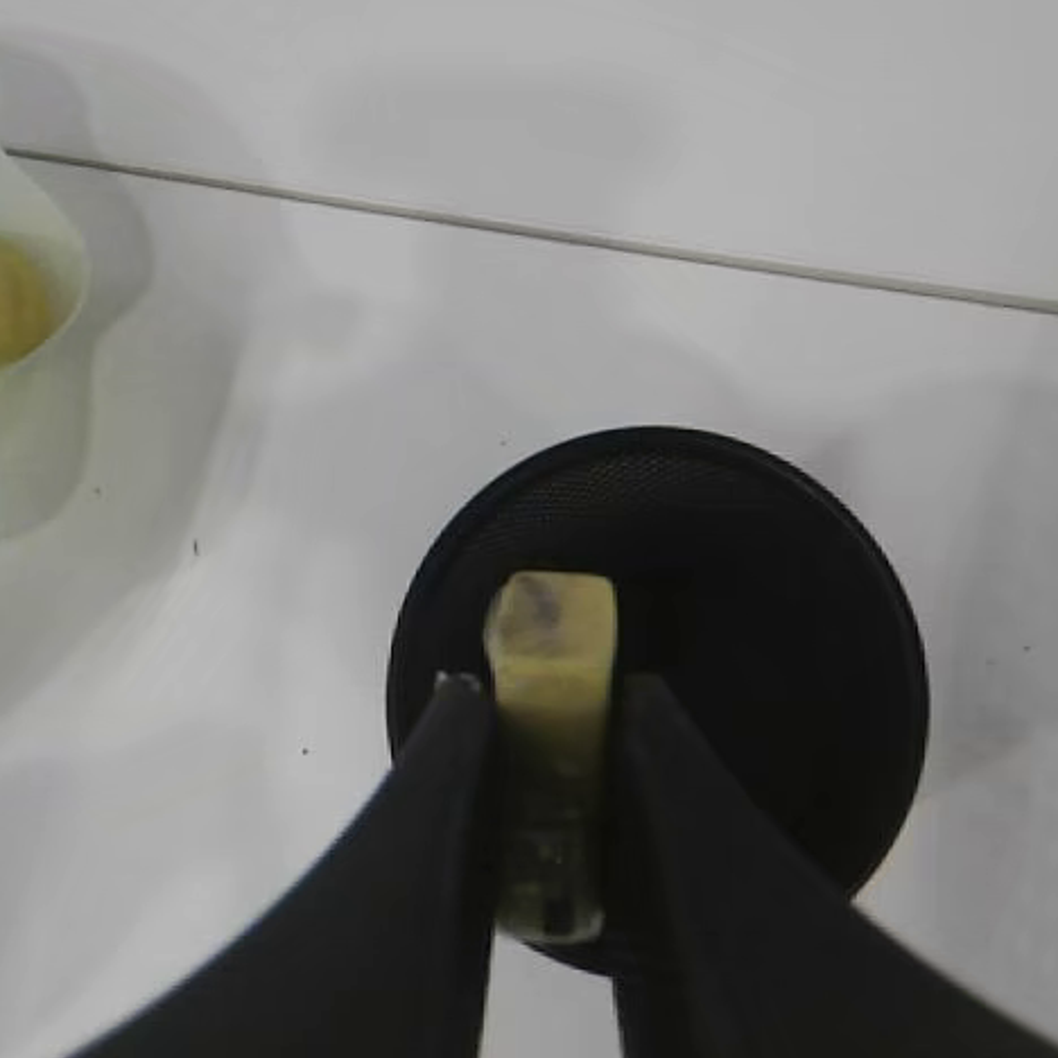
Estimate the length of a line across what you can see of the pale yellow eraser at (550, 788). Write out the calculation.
Actual size ~ 3.8 cm
Edges: (550, 573), (550, 943)
Apparent size = 943 - 573 = 370 px
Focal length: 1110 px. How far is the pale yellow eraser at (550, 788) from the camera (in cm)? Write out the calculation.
Depth = focal length * actual size / apparent size = 1110 * 3.8 / 370 = 11.4 cm
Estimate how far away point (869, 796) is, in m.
0.17
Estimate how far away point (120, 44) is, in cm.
35.9
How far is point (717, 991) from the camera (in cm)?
6.5
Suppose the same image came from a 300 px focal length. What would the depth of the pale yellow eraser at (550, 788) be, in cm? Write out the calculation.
Depth = focal length * actual size / apparent size = 300 * 3.8 / 370 = 3.1 cm
